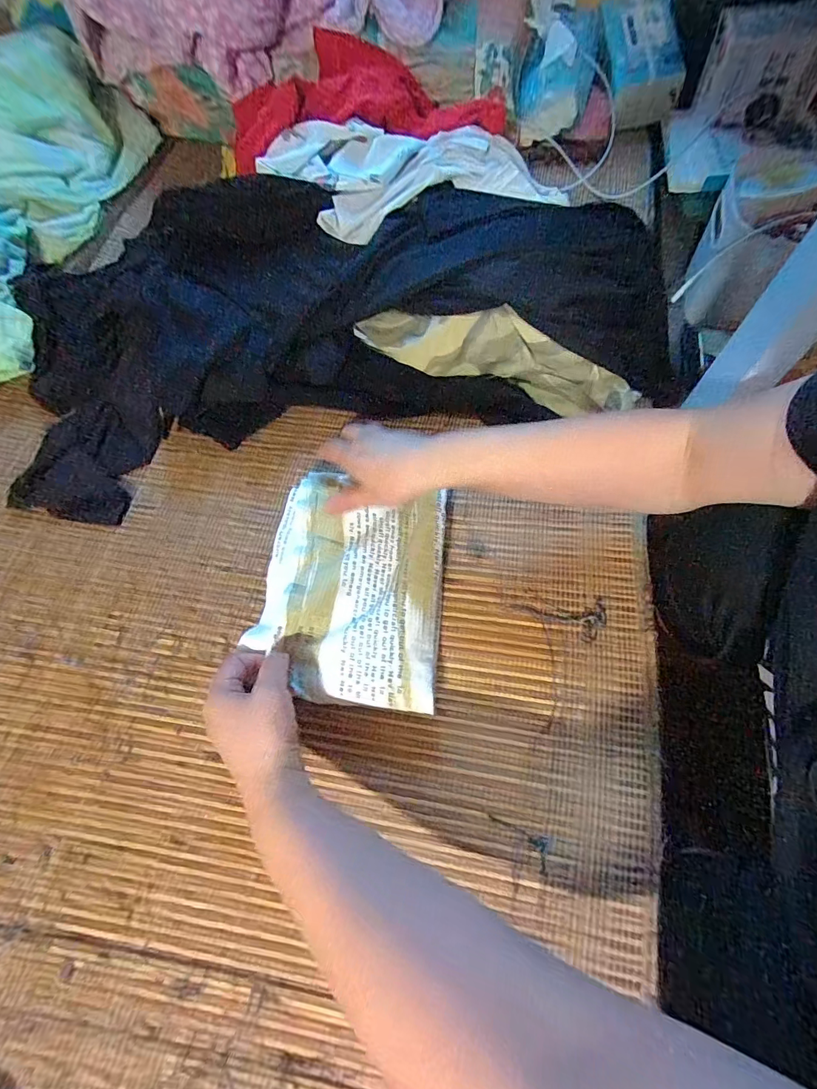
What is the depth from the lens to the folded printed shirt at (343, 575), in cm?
37.4
